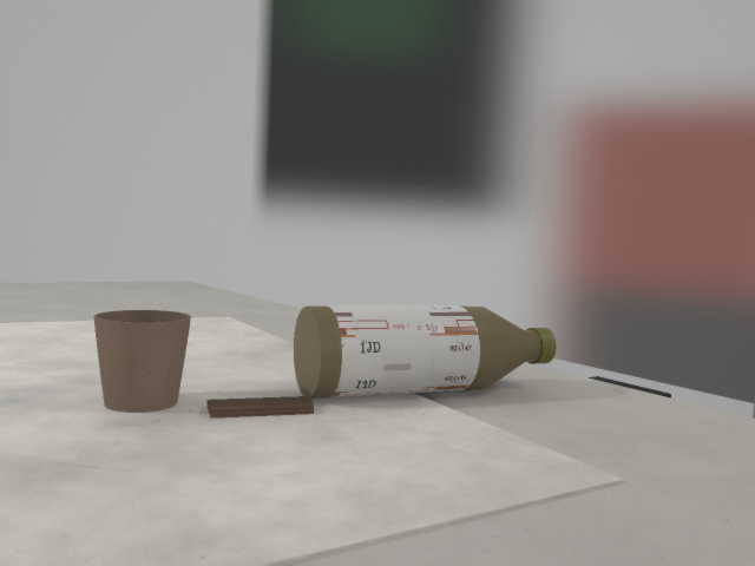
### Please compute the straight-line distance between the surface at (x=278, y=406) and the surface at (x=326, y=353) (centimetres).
4.6

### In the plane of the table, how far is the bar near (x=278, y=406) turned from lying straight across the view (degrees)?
19

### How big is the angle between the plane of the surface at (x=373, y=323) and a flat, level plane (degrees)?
43

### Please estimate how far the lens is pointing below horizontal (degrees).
5

